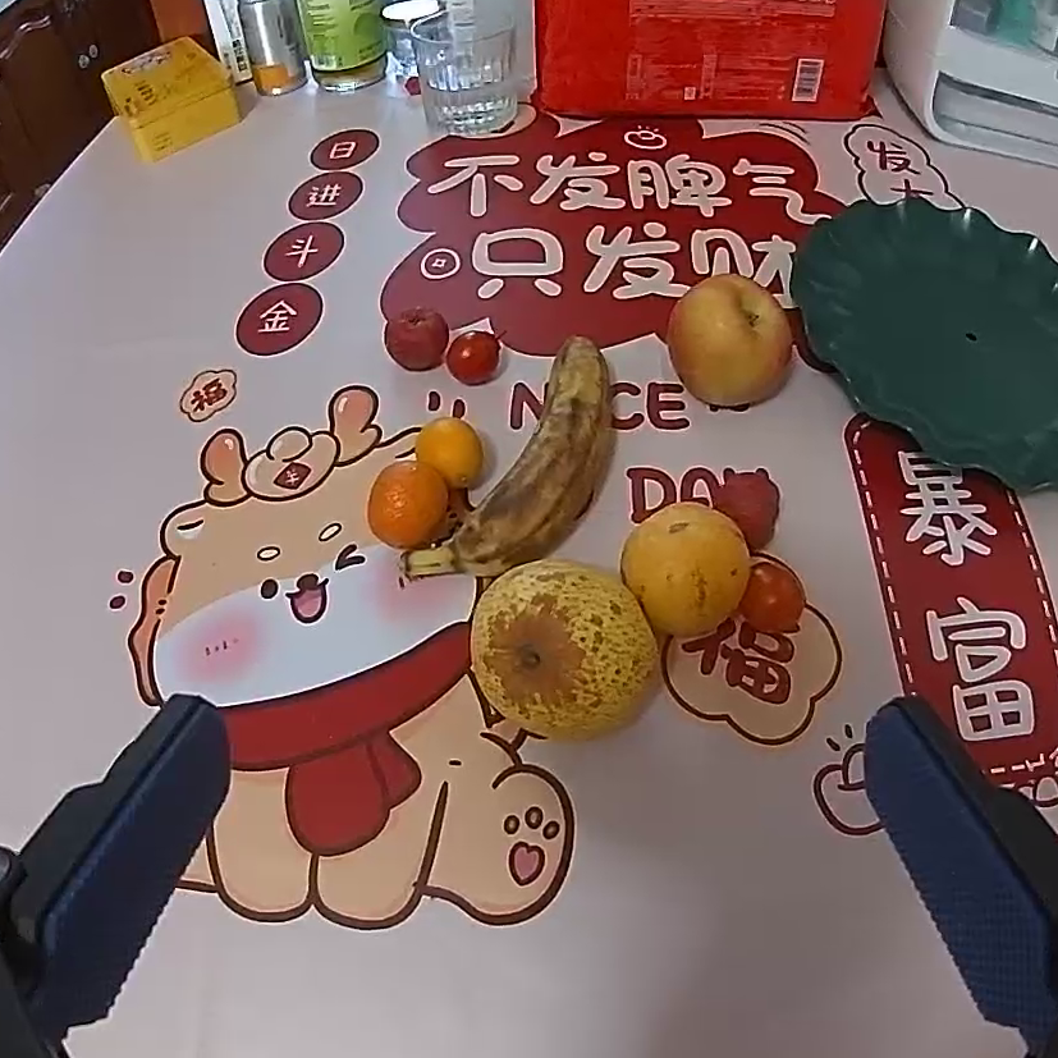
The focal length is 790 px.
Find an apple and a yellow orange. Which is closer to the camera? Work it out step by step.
Apple: pixel (731, 342), depth ~ 36.6 cm
Yellow orange: pixel (686, 569), depth ~ 29.6 cm
Comparison: 29.6 < 36.6
Closer: yellow orange
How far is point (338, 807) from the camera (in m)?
0.293
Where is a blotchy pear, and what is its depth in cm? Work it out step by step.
Pixel: (564, 649)
Endpoints: (470, 654), (657, 645)
Apparent span = sqrt((657 - 470)**2 + (654 - 645)**2) = 187 px
Physical span ~ 6.9 cm
Depth = focal length * physical span / apparent span = 790 * 6.9 / 187 = 29.1 cm
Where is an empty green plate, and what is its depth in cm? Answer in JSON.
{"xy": [974, 348], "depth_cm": 41.9}
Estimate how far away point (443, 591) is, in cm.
34.9
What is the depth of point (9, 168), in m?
1.308
